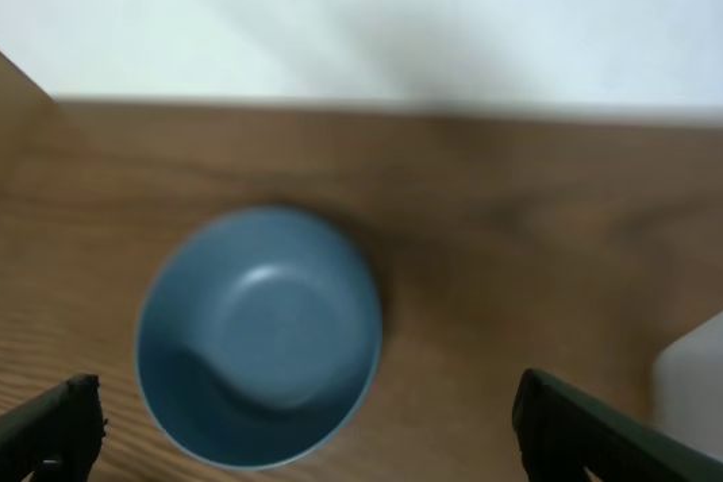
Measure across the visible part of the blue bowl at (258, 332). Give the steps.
Actual size ≈ 16.5 cm
Opposite edges: (166, 432), (352, 246)
Size in the image = √((352 - 166)² + (432 - 246)²) = 263 px
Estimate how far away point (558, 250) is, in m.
0.313
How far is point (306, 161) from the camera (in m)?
0.398
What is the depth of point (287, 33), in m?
0.346
